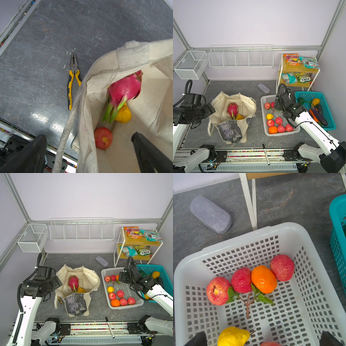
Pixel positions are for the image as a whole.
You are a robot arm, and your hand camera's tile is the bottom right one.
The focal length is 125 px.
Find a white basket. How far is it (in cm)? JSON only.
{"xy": [285, 227], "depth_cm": 24.1}
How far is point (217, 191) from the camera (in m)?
0.434
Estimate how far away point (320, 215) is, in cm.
36.0
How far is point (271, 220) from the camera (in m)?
0.374
